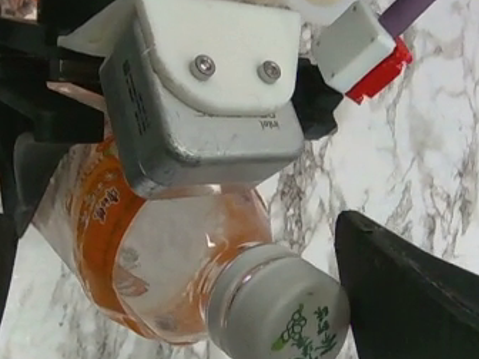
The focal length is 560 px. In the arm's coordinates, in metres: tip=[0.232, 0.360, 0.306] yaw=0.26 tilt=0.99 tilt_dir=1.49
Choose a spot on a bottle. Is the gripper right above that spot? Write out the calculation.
Bottle: pixel (148, 264)
Spot straight below the gripper: (145, 221)
Error right in the picture ≈ 0.001 m
Error up in the picture ≈ -0.013 m
Picture right, in the arm's axes = (cos(yaw), sin(yaw)) = (cos(0.26), sin(0.26)) = (0.966, 0.257)
Picture up, in the arm's axes = (-sin(yaw), cos(yaw)) = (-0.257, 0.966)
Move = error right × picture right + error up × picture up = 0.001 × (0.966, 0.257) + (-0.013) × (-0.257, 0.966) = (0.004, -0.012) m
Goal = tip + move = (0.232, 0.360) + (0.004, -0.012) = (0.236, 0.348) m
Distance to move = √(0.004² + (-0.012)²) = 0.013 m
Lined up (within 0.02 m)? 0.013 < 0.02, so yes
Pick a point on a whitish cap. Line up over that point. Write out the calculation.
Whitish cap: pixel (280, 315)
Spot straight below the gripper: (145, 221)
Error right in the picture ≈ 0.011 m
Error up in the picture ≈ -0.017 m
Picture right, in the arm's axes = (cos(yaw), sin(yaw)) = (cos(0.26), sin(0.26)) = (0.966, 0.257)
Picture up, in the arm's axes = (-sin(yaw), cos(yaw)) = (-0.257, 0.966)
Move = error right × picture right + error up × picture up = 0.011 × (0.966, 0.257) + (-0.017) × (-0.257, 0.966) = (0.015, -0.014) m
Goal = tip + move = (0.232, 0.360) + (0.015, -0.014) = (0.247, 0.346) m
Distance to move = √(0.015² + (-0.014)²) = 0.021 m
Already lined up (within 0.02 m)? 0.021 ≥ 0.02, so no
